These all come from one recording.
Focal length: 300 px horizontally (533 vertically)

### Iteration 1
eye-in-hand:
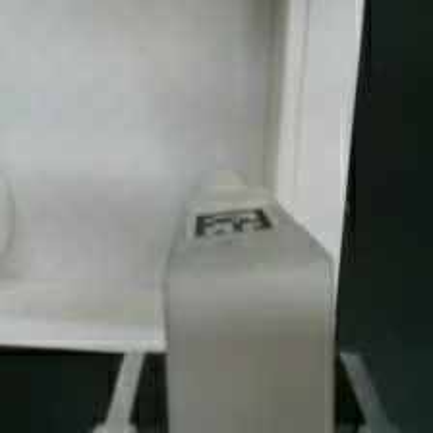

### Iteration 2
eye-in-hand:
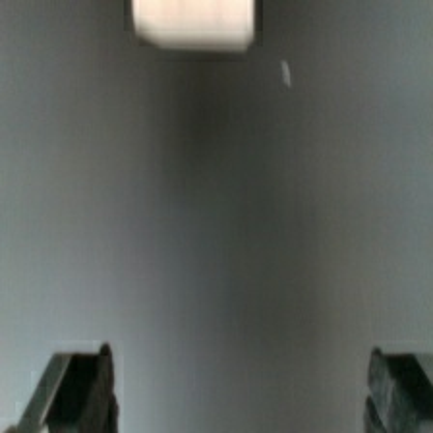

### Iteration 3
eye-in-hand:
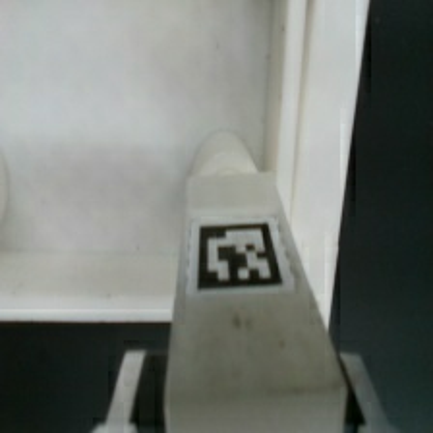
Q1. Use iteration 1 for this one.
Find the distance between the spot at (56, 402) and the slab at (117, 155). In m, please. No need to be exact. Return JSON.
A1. {"value_m": 0.08}

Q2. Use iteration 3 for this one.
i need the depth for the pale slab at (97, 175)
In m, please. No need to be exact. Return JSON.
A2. {"value_m": 0.15}

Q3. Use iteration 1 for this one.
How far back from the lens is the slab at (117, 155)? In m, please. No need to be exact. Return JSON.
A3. {"value_m": 0.14}

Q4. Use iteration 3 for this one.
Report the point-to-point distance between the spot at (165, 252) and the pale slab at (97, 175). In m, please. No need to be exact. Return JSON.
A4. {"value_m": 0.04}

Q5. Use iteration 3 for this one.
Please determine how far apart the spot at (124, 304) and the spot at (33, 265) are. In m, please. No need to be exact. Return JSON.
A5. {"value_m": 0.04}

